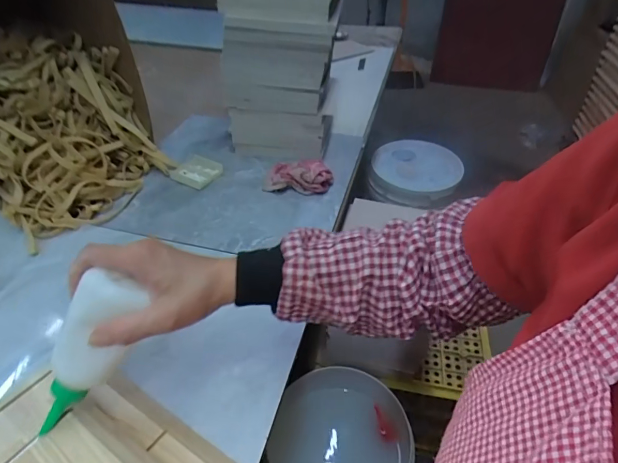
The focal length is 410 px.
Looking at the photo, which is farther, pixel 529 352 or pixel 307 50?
pixel 307 50

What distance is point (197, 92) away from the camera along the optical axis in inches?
49.42

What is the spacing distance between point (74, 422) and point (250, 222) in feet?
1.182

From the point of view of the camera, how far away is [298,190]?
69.8 centimetres

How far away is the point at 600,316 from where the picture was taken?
18.4 centimetres

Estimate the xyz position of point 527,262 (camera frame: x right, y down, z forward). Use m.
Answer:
(0.143, 0.020, 0.265)

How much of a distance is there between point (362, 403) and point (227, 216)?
47.2 centimetres

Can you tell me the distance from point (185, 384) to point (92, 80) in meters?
0.527

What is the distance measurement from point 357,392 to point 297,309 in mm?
535

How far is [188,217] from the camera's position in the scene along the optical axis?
0.655 metres

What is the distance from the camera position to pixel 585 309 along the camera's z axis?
19.0 centimetres

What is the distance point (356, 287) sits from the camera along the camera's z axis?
36.8 centimetres

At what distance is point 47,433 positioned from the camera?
0.358 m

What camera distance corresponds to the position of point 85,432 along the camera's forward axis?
0.361m

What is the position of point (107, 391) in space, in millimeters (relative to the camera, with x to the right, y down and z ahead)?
(-202, 161, 406)

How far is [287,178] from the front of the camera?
2.279 feet

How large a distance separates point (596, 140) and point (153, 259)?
32.3 centimetres

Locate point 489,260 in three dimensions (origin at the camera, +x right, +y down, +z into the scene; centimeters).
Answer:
(12.8, 2.1, 28.8)

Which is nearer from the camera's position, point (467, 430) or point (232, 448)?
point (467, 430)

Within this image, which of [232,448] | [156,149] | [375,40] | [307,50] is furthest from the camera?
[375,40]

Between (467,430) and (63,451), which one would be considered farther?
(63,451)

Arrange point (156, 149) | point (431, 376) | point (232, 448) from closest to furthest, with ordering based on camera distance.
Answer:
point (232, 448) → point (156, 149) → point (431, 376)

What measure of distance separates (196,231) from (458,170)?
96.9cm
